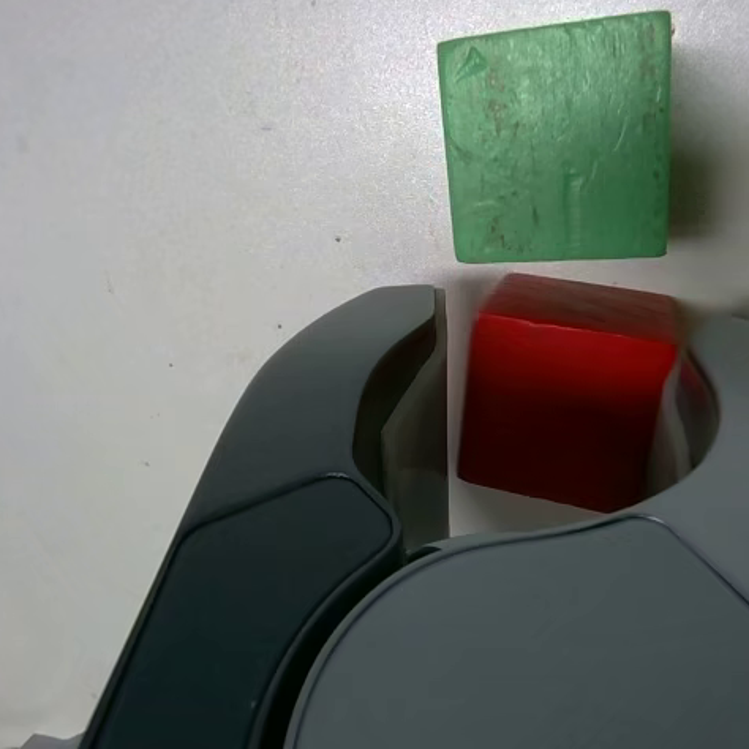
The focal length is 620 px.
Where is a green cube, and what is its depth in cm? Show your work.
Position in the image: (557, 112)
Edge pixels: (553, 26), (571, 258)
Size in pixels = √((571 − 553)² + (258 − 26)²) = 233 px
Real size ≈ 3.8 cm
Depth = focal length × real size / size in pixels = 620 × 3.8 / 233 = 10.1 cm
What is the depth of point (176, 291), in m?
0.184
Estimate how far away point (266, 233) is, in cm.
16.9
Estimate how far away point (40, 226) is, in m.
0.191
